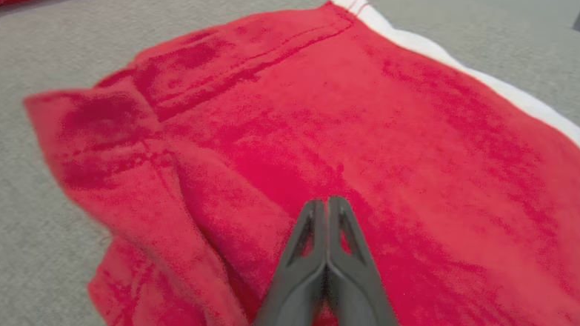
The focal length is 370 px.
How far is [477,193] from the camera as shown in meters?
0.127

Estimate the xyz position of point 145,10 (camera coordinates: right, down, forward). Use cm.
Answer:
(-10.3, -10.9, 26.5)

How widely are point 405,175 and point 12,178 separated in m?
0.170

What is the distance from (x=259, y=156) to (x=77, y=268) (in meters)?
0.079

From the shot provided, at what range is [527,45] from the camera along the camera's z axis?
0.238m

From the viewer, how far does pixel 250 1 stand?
0.907ft

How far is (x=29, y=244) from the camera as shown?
0.152 metres

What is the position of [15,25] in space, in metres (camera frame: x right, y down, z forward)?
(-0.188, -0.094, 0.258)

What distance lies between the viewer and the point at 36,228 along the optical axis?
156 millimetres

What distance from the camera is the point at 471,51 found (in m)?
0.234

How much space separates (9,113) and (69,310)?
12.1cm

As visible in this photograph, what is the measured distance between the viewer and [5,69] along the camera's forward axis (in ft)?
0.738

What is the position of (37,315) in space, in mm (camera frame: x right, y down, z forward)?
(-88, 53, 135)

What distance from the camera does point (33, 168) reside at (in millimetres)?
174

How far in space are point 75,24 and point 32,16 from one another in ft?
0.131

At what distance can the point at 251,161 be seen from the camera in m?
0.142

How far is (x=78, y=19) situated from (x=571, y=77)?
328 millimetres
